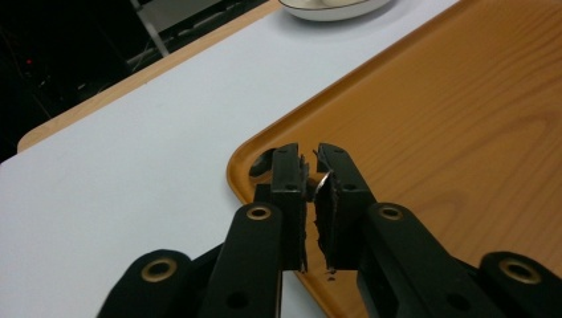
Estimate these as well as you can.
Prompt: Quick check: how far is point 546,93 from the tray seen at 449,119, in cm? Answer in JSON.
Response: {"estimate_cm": 7.3}

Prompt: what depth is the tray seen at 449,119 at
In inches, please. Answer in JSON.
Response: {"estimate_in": 8.9}

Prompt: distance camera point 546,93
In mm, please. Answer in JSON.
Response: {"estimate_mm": 218}

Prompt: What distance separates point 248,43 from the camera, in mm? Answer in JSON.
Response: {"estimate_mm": 398}

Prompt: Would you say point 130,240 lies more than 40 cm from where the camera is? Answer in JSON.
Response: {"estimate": false}

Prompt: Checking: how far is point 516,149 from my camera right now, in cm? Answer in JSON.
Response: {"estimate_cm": 19.6}

